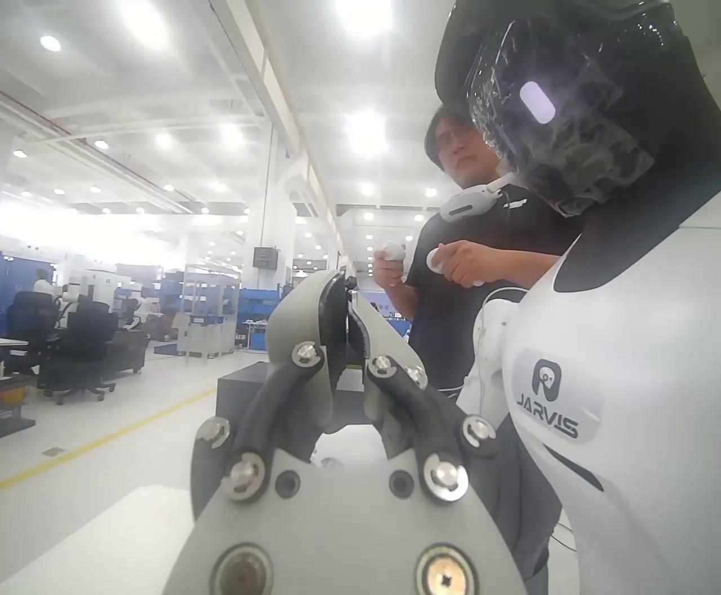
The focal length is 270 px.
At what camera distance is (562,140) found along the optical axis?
21.4 centimetres

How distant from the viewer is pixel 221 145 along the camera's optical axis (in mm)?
5433

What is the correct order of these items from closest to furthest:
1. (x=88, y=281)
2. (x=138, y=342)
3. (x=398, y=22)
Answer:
(x=398, y=22) → (x=88, y=281) → (x=138, y=342)

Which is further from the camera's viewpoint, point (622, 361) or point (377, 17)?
point (377, 17)

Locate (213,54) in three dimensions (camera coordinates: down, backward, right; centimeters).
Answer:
(-344.9, -359.0, -195.5)

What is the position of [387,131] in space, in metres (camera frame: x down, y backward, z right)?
(-3.134, -4.996, 0.707)

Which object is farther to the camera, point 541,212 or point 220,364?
point 220,364

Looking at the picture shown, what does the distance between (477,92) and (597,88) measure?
10.4 cm

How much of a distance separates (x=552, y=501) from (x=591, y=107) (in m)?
0.682

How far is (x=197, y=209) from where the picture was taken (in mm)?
7355

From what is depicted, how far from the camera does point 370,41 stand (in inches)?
134.14

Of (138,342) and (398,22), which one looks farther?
(138,342)

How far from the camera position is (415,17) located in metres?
3.063

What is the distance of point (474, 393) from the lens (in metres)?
0.505

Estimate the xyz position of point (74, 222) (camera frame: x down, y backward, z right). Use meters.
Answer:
(-1.759, -5.894, -6.478)

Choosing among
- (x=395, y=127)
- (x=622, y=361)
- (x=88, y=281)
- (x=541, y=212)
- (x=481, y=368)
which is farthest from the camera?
(x=395, y=127)

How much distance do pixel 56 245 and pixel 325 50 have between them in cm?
688.9

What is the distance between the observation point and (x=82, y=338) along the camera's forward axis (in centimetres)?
310.0

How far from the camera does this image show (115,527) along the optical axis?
562 millimetres

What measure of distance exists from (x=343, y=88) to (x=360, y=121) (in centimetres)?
73.9

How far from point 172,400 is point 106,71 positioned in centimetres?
509.0

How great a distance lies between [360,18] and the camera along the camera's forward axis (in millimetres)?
3132

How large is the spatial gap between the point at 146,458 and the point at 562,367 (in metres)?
2.684
